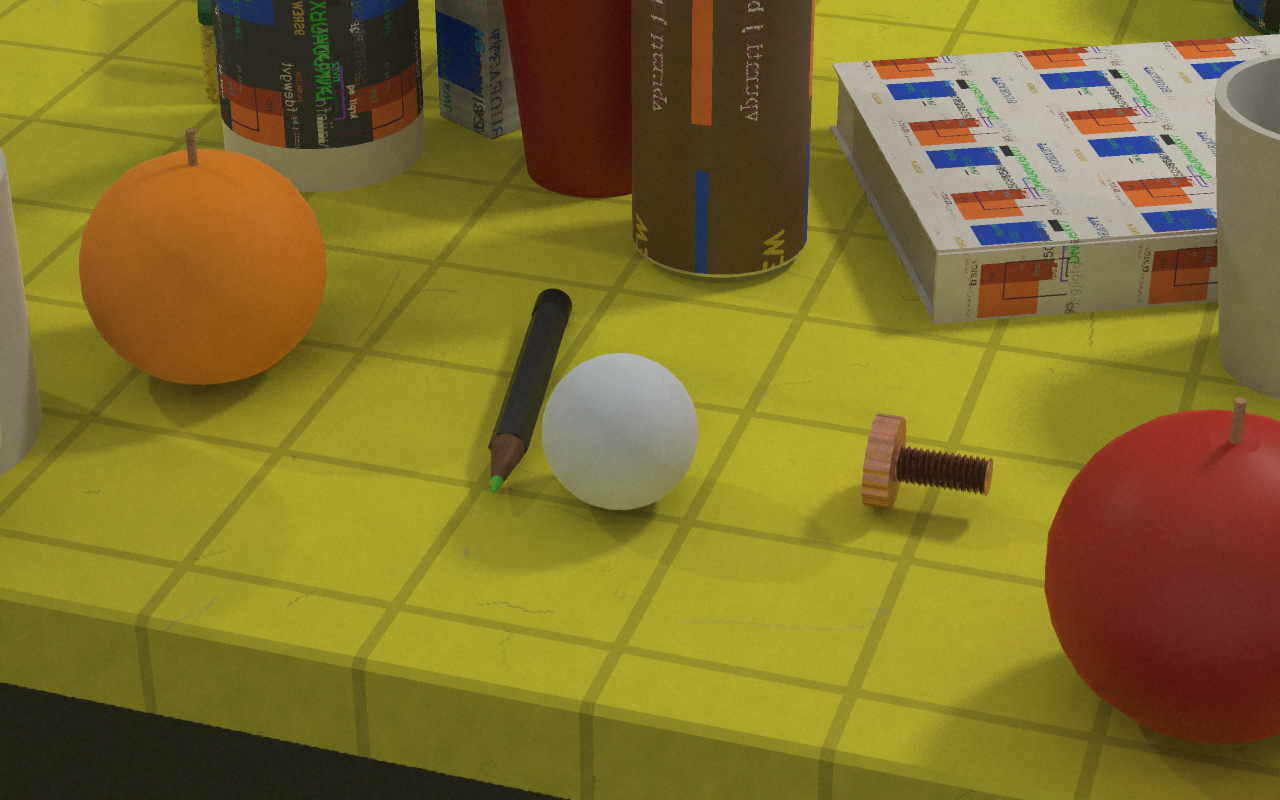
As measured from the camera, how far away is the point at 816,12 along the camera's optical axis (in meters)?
0.944

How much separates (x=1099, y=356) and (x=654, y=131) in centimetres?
14.3

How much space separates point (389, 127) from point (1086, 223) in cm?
22.4

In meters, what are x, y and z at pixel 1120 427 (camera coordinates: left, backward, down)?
(-0.130, -0.689, 0.007)

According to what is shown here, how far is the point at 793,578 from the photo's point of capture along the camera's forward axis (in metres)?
0.628

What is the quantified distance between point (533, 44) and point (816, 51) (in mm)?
159

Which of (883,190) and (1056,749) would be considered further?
(883,190)

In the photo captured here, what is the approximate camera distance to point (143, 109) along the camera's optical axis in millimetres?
870

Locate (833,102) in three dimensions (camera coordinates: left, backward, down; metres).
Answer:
(-0.066, -0.874, -0.102)

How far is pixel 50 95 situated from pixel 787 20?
29.2 centimetres

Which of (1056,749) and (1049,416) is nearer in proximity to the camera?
(1056,749)

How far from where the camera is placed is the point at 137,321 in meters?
0.678

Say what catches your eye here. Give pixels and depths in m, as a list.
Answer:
- pencil [528, 384]: 0.690 m
- bolt [914, 465]: 0.647 m

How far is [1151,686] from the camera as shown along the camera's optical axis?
54.4cm

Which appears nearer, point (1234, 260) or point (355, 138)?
point (1234, 260)

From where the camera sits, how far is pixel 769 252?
75.6 centimetres

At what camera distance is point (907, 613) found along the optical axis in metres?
0.615

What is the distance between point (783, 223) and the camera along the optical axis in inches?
29.70
